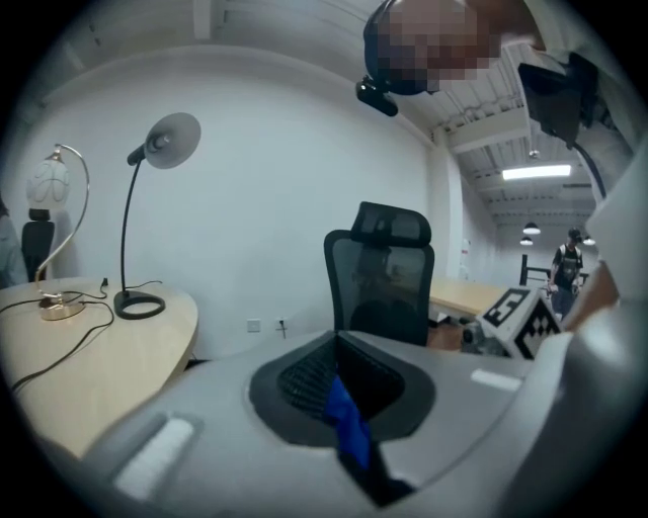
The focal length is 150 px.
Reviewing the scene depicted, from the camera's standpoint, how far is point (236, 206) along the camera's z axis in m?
0.752

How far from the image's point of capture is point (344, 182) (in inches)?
41.58

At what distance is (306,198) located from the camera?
3.075 feet

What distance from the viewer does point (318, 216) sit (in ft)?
3.225

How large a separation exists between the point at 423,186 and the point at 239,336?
2.235 m

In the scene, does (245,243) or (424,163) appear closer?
(245,243)

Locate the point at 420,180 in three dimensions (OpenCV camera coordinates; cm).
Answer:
(107.7, -87.9, 148.8)

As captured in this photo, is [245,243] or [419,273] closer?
[419,273]

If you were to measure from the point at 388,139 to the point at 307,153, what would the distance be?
928 millimetres

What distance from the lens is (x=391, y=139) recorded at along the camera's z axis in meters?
1.246

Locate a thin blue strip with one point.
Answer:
[349,426]

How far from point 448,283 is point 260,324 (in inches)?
52.87

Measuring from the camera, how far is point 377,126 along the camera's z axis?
1.157 metres

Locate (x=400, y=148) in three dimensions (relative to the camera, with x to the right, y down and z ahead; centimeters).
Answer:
(77.0, -114.2, 131.1)

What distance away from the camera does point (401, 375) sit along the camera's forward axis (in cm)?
5.2

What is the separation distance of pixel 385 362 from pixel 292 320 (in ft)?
3.280

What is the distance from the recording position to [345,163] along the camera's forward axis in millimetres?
1047

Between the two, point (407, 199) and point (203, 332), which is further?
point (407, 199)
